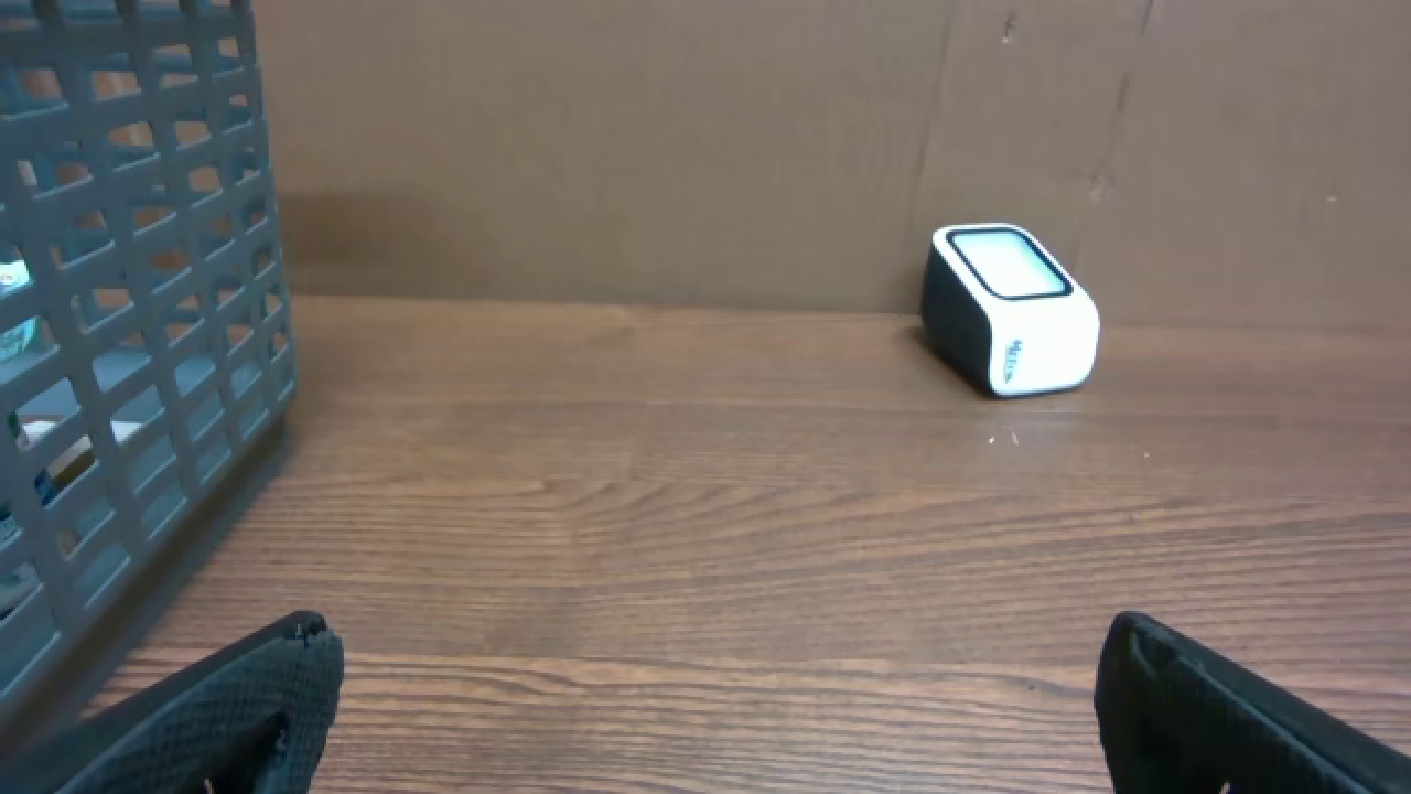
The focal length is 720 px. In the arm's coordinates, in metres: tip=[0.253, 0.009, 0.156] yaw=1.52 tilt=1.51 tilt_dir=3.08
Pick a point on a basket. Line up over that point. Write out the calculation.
Basket: pixel (148, 371)
Spot straight below the gripper: below the image
Error right in the image: about -0.221 m
Error up in the image: about 0.185 m
Image right, in the arm's axes = (cos(yaw), sin(yaw)) = (cos(1.52), sin(1.52)) = (0.051, 0.999)
Image up, in the arm's axes = (-sin(yaw), cos(yaw)) = (-0.999, 0.051)
Move = error right * image right + error up * image up = -0.221 * (0.051, 0.999) + 0.185 * (-0.999, 0.051) = (-0.196, -0.211) m
New position = tip + move = (0.253, 0.009) + (-0.196, -0.211) = (0.057, -0.202) m
Distance to move = sqrt((-0.196)^2 + (-0.211)^2) = 0.288 m
Lined up before the move (within 0.02 m)? 0.288 >= 0.02, so no
